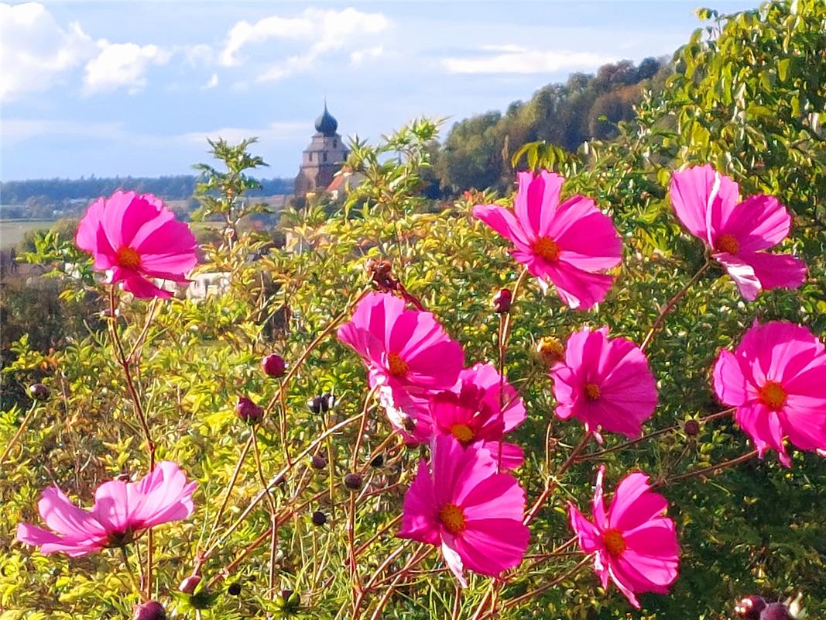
Question: What does the pink petal at (757, 223) measure across in cm?
Answer: My estimate is 2.7 cm.

Question: Find which of the pink petal at (757, 223) and the pink cosmos flower at (110, 513) lies farther from the camera.
Answer: The pink petal sits farther back.

Question: Tell me the actual length of the pink cosmos flower at (110, 513). (in cm)
Answer: It comes to about 7.7 cm.

